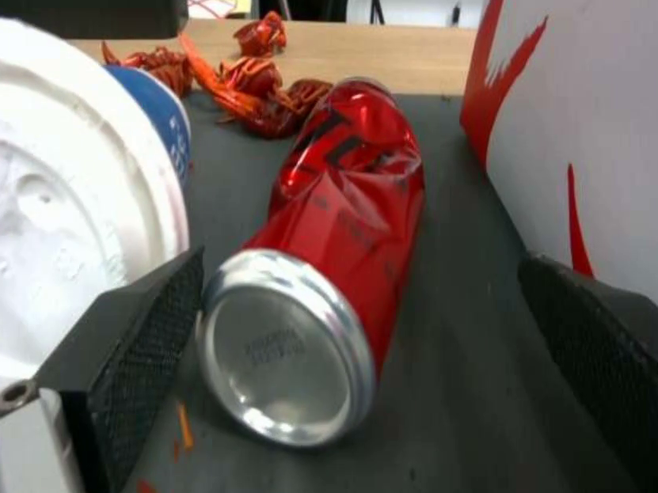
the red drink can @ column 327, row 274 depth value = 11 cm
pixel column 540, row 380 range from camera = 15 cm
camera range to pixel column 617, row 139 = 12 cm
pixel column 20, row 212 z-depth = 11 cm
